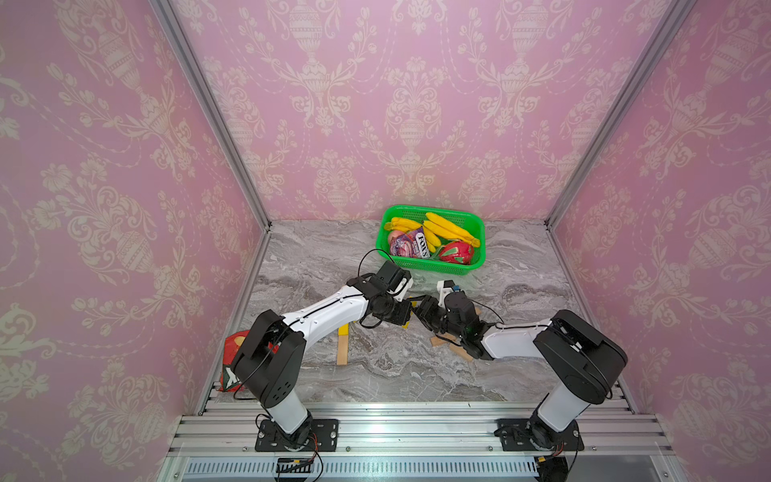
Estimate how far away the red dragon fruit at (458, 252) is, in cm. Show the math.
Edges: (441, 248), (474, 255)
Actual span ≈ 11.5 cm
Span in pixels = sqrt((474 - 441)^2 + (255 - 248)^2) = 34 px
Focal length ≈ 300 px
Depth = focal length * actual span / span in pixels = 300 * 11.5 / 34 = 101.5 cm
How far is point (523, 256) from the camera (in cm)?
112.1
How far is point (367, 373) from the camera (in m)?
0.86
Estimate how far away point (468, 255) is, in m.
1.03
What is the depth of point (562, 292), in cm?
102.1
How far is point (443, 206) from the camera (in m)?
1.20
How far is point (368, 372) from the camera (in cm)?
85.6
